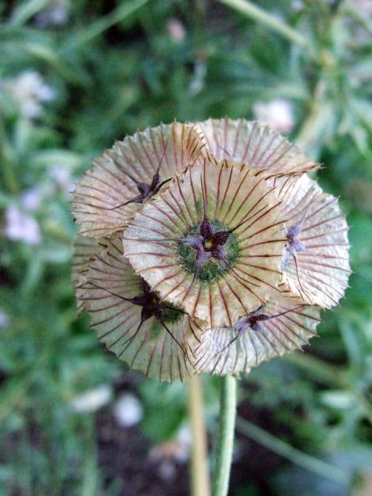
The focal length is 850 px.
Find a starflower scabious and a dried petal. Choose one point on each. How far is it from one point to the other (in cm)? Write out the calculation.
Starflower scabious: at (206, 248), depth ≈ 8.7 cm
Dried petal: at (184, 251), depth ≈ 8.9 cm
Difference in the image plane ≈ 0.2 cm
Depth difference = 8.9 − 8.7 = 0.2 cm
Straight-line distance = √(difference in the image plane² + depth difference²) = √(0.2² + 0.2²) = 0.3 cm
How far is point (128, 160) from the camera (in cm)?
9.8
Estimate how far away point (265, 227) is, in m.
0.086
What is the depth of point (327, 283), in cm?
9.6
